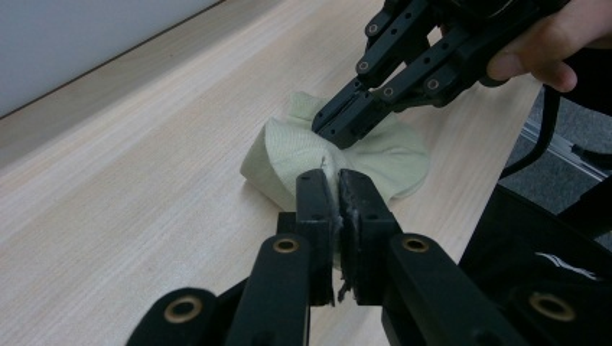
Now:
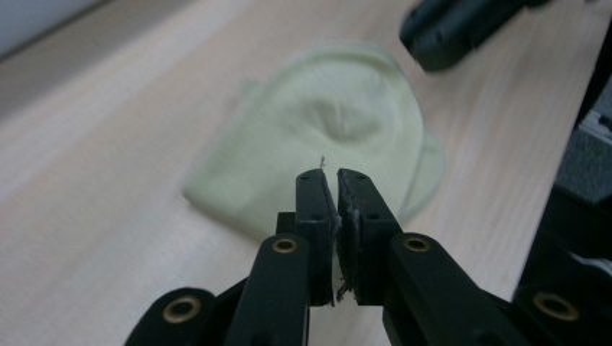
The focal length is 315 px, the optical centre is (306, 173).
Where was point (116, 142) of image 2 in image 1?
[189, 128]
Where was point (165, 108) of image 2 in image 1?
[223, 107]
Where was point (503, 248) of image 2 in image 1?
[460, 218]
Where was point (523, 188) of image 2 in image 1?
[477, 179]
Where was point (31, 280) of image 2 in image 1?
[137, 216]
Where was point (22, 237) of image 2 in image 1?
[129, 188]
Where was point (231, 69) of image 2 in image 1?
[270, 82]
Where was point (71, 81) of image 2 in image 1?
[155, 83]
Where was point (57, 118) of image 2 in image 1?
[146, 109]
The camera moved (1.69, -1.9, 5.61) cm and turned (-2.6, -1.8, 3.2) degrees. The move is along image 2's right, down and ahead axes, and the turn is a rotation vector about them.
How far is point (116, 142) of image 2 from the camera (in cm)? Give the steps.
In image 1: (189, 128)
Lens distortion: small
With the camera's turn undone = (189, 128) rotated by (2.6, 1.8, -3.2) degrees = (197, 120)
Parallax in x = 197 - 116 = 81 px
Pixels from centre = 197 - 306 = -109 px
Depth = (focal length · move right - pixels from centre · move ahead) / parallax = (315 · 1.69 - (-109) · 5.61) / 81 = (532.35 - (-611.49)) / 81 = 1143.84 / 81 = 14.1 cm
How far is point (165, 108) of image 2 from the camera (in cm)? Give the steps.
In image 1: (223, 107)
Lens distortion: small
With the camera's turn undone = (223, 107) rotated by (2.6, 1.8, -3.2) degrees = (229, 97)
Parallax in x = 229 - 165 = 64 px
Pixels from centre = 229 - 306 = -77 px
Depth = (focal length · move right - pixels from centre · move ahead) / parallax = (315 · 1.69 - (-77) · 5.61) / 64 = (532.35 - (-431.97)) / 64 = 964.32 / 64 = 15.1 cm
